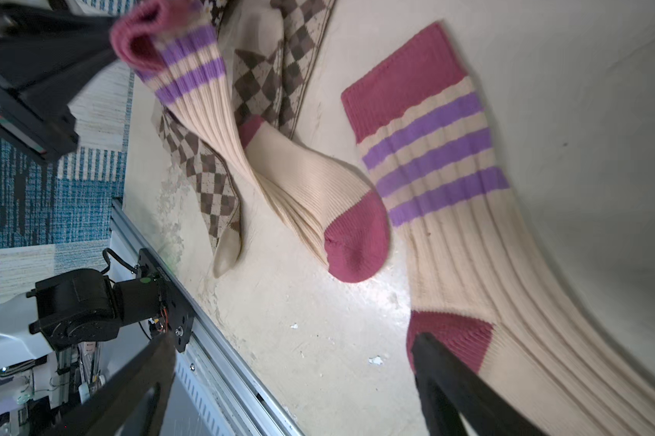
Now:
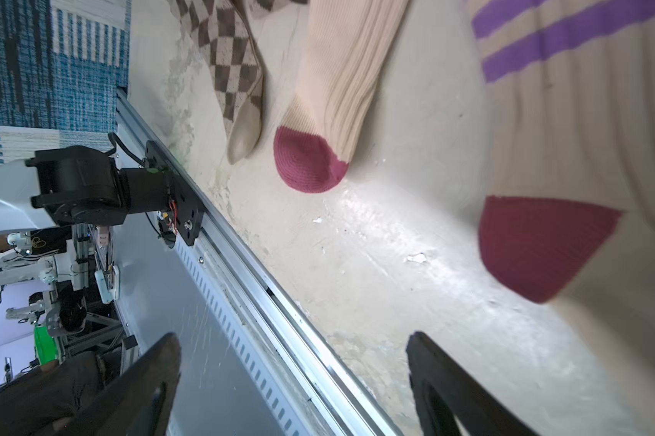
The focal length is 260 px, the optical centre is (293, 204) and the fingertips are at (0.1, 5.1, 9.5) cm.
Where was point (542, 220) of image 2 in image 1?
[445, 333]
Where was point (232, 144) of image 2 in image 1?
[216, 261]
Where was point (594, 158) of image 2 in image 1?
[467, 285]
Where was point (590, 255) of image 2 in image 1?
[481, 361]
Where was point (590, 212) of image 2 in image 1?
[475, 325]
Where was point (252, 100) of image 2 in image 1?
[232, 226]
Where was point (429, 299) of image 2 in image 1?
[392, 399]
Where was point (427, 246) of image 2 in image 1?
[381, 349]
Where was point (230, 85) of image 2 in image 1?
[213, 209]
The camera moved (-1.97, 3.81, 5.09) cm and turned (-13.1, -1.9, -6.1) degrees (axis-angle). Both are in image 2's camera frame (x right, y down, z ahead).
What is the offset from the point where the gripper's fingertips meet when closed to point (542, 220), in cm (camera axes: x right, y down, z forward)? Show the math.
Match in image 1: (445, 333)
Lens distortion: small
With the camera's turn undone = (445, 333) rotated by (13.1, 1.9, 6.1) degrees = (432, 281)
Parallax in x = 432 − 542 = -110 px
Pixels from centre = 432 − 293 = 139 px
Depth = (focal length × move right − pixels from centre × move ahead) / parallax = (260 × (-1.97) − 139 × 5.09) / (-110) = (-512.2 − 707.51) / (-110) = -1219.71 / (-110) = 11.1 cm
Right of the camera = (x − centre x) × depth / focal length = (542 − 293) × 11.1 / 260 = 10.6 cm
Down from the camera = (y − centre y) × depth / focal length = (220 − 204) × 11.1 / 260 = 0.7 cm
From the fingertips = (right, down, depth) − fingertips = (10.6, 0.7, 11.1) − (0.1, 5.1, 9.5) = (10.5, -4.4, 1.6) cm
Between the fingers? no
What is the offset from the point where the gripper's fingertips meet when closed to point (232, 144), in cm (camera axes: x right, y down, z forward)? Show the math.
Match in image 1: (216, 261)
Lens distortion: small, but non-square pixels can throw off triangulation
Estimated depth ≈ 23.6 cm
Right of the camera ≈ -5.5 cm
Down from the camera ≈ -5.1 cm
From the fingertips = (right, down, depth) − fingertips = (-5.5, -5.1, 23.6) − (0.1, 5.1, 9.5) = (-5.6, -10.2, 14.1) cm
Between the fingers? no
